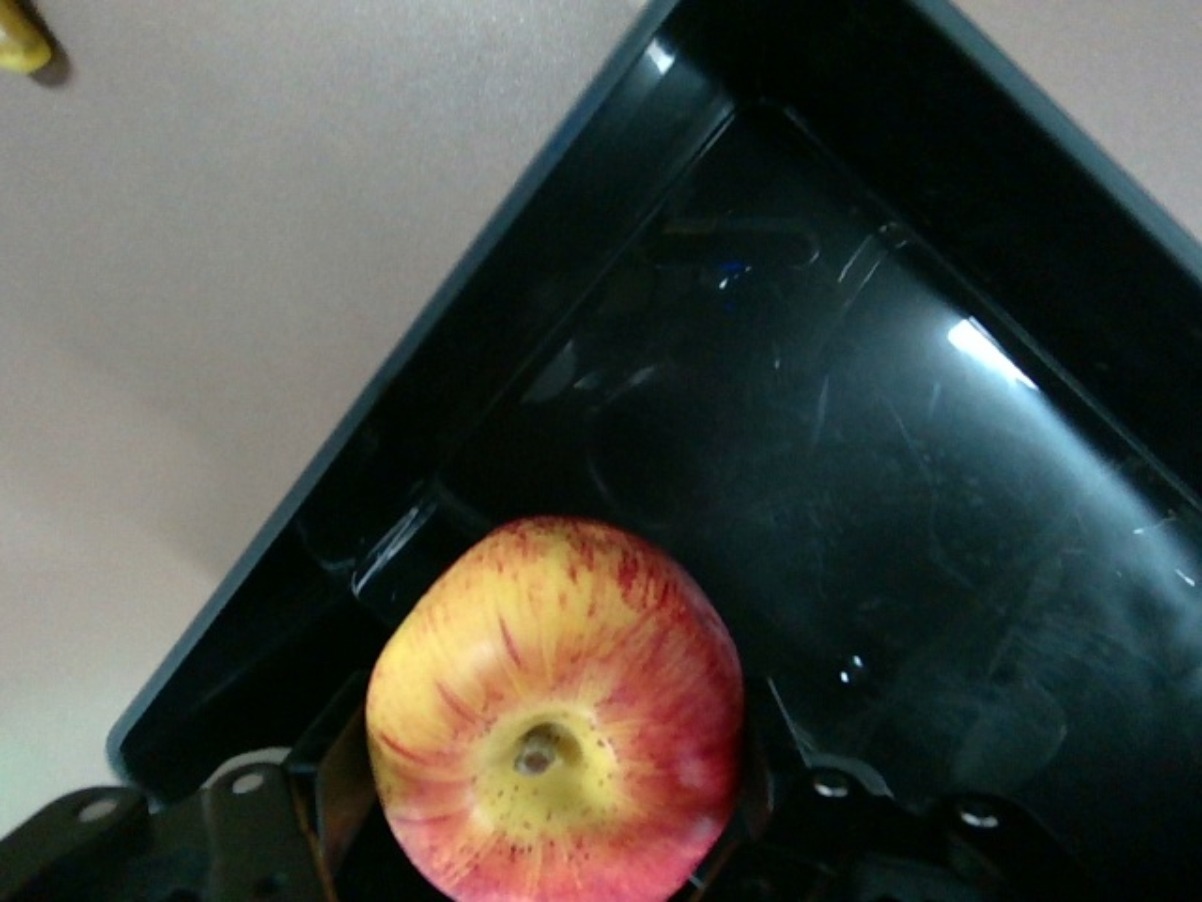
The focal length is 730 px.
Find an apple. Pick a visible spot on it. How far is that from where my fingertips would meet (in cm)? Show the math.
Where the fingertips would meet: at (561, 734), depth ≈ 16.4 cm
Apple: at (556, 690), depth ≈ 12.5 cm
Forward = object depth − fingertip depth = 12.5 − 16.4 = -3.9 cm
Right of the fingertips ≈ 0.2 cm
Down from the fingertips ≈ -2.2 cm
Distance = √(forward² + right² + down²) = √((-3.9)² + 0.2² + (-2.2)²) = 4.5 cm
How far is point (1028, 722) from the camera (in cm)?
23.9
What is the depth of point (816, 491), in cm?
23.0
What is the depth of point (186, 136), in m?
0.24
